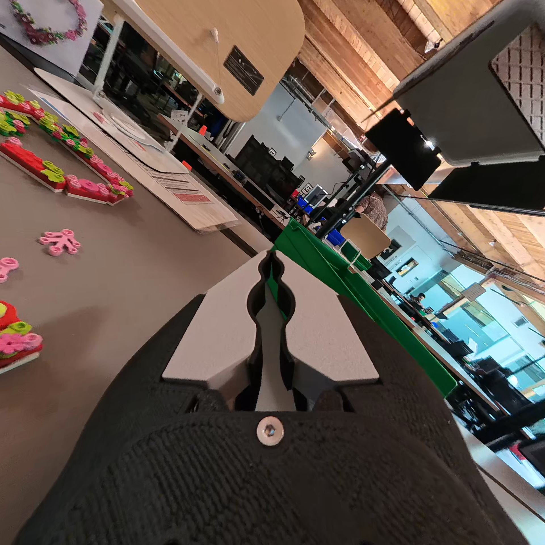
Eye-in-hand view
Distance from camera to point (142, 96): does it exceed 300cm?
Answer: yes
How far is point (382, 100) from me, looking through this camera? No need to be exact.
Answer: 462cm
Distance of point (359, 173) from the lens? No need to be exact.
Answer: 151cm
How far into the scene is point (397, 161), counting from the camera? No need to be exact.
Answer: 50cm
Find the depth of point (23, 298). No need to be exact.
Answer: 13cm
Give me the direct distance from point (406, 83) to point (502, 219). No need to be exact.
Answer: 661cm
